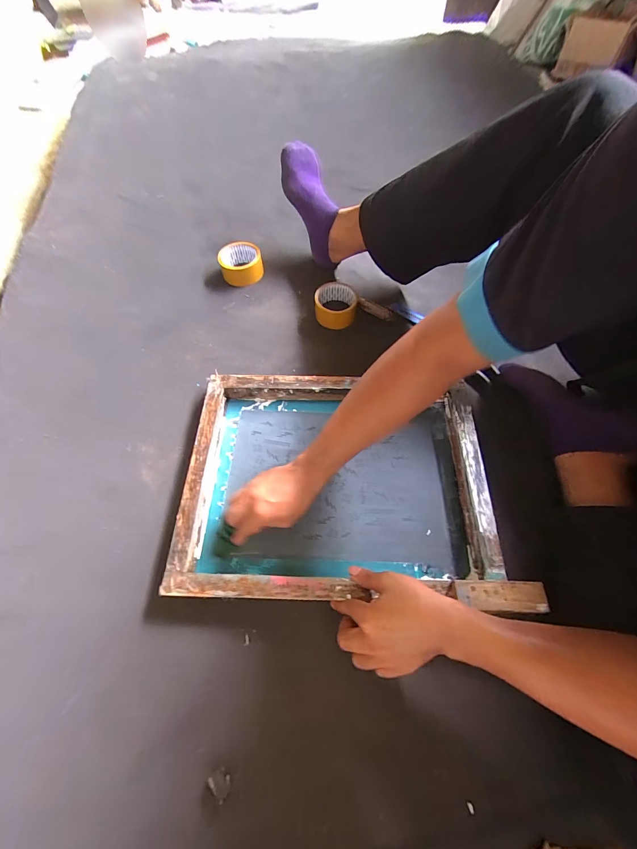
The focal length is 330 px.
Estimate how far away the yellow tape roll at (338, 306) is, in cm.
68.6
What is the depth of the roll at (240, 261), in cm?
75.6
